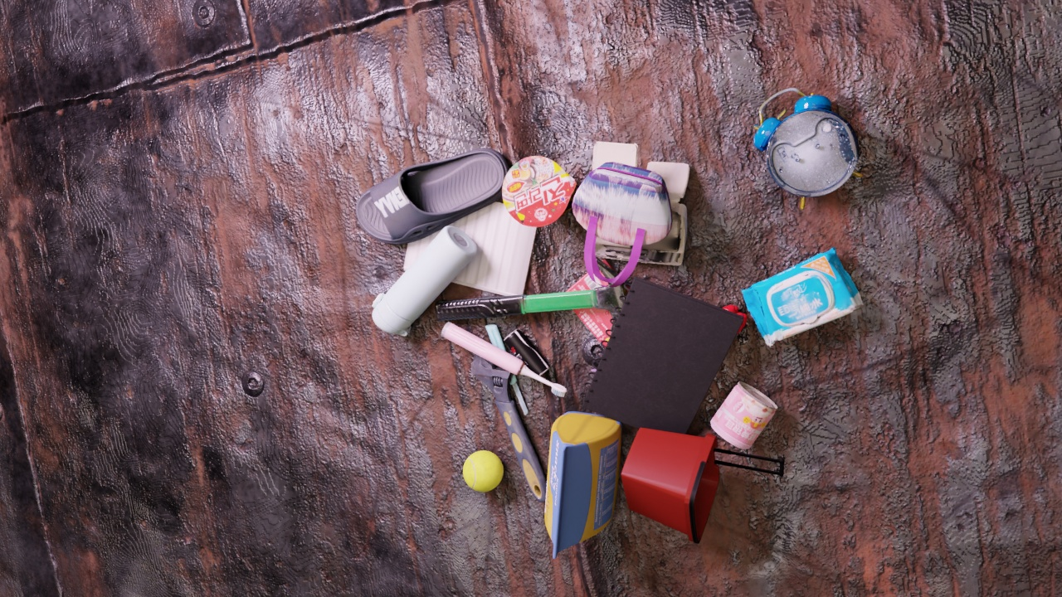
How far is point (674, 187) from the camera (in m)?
1.061
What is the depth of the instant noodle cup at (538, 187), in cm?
112.7
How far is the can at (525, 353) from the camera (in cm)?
120.5
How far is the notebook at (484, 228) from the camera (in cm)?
122.5
